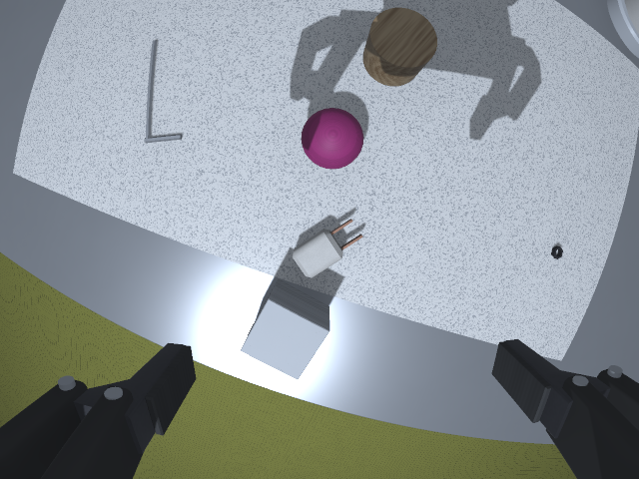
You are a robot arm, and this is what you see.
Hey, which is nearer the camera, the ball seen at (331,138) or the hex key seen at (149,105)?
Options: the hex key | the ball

the ball

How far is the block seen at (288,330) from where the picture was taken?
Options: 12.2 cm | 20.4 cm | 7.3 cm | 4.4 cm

20.4 cm

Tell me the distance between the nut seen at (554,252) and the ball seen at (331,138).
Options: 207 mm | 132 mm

207 mm

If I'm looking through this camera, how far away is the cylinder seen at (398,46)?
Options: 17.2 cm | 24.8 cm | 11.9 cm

17.2 cm

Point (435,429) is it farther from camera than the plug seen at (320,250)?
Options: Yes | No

Yes

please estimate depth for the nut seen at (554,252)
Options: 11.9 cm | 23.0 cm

23.0 cm

